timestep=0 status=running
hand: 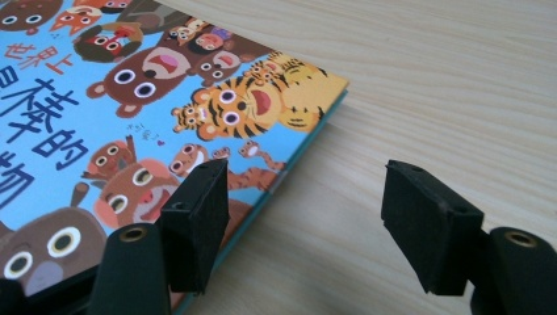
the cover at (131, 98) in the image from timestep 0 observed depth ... 15.1 cm
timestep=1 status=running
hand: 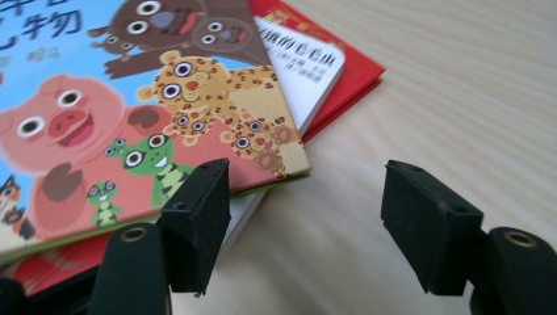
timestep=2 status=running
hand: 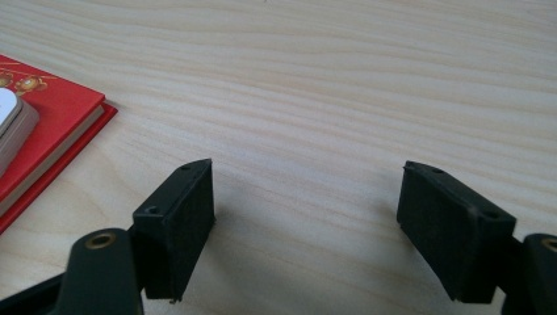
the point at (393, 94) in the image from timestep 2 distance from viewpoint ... 13.5 cm
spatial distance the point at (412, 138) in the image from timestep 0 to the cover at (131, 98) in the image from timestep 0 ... 15.9 cm
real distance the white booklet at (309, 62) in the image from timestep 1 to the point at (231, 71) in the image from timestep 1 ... 4.1 cm
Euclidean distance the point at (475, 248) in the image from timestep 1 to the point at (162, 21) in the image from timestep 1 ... 16.9 cm
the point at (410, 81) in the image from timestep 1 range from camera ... 17.2 cm
